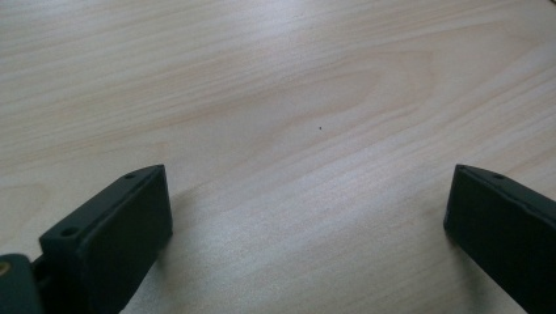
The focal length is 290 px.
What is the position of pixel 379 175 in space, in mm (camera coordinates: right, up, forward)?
(46, -9, 130)

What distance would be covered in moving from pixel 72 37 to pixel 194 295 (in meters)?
0.152

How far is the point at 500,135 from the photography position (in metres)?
0.141

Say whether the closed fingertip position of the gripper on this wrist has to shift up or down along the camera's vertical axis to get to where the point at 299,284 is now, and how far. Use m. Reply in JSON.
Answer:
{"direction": "down", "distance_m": 0.042}

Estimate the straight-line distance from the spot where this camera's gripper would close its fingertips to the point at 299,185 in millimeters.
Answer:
14

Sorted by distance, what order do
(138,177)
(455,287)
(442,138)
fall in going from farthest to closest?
(442,138) > (455,287) > (138,177)

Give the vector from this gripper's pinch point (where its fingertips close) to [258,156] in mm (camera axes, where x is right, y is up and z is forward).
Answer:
(-18, 8, 18)

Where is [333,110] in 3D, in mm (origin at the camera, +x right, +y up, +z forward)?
(28, 23, 143)

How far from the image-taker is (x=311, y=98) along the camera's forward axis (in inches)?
5.72

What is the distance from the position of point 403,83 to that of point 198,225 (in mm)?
126

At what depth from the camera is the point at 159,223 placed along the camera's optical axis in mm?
84

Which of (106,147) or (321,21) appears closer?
(106,147)

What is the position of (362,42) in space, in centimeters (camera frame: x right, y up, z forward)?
(4.8, 6.6, 16.2)

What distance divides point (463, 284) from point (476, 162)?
5.7 cm

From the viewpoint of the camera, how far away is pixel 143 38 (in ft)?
0.517

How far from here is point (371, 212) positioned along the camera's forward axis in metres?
0.123

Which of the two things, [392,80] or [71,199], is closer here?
[71,199]

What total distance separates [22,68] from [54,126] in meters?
0.042

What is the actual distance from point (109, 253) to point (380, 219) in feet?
0.333

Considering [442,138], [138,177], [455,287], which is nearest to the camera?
[138,177]

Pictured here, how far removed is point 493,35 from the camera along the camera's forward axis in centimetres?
16.9

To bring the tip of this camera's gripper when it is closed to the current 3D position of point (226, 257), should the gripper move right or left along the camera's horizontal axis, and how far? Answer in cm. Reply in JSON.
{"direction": "left", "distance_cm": 3.0}

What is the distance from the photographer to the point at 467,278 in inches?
4.44

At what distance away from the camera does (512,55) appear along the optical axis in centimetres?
16.3

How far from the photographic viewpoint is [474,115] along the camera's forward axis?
5.72 inches

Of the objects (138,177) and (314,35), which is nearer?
(138,177)

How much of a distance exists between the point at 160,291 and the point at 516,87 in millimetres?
197
